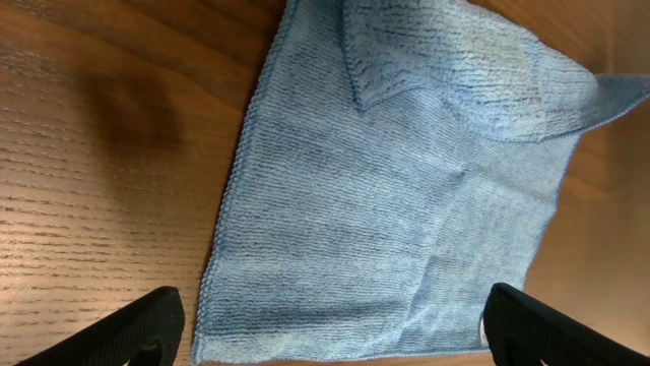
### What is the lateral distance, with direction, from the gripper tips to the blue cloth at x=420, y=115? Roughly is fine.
right 6 cm

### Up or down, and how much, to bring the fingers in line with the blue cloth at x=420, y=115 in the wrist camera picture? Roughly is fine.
up 2 cm

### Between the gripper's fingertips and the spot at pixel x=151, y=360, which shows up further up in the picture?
the gripper's fingertips

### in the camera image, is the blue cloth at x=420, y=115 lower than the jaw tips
no

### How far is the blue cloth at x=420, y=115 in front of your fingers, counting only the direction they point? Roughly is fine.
roughly 12 cm

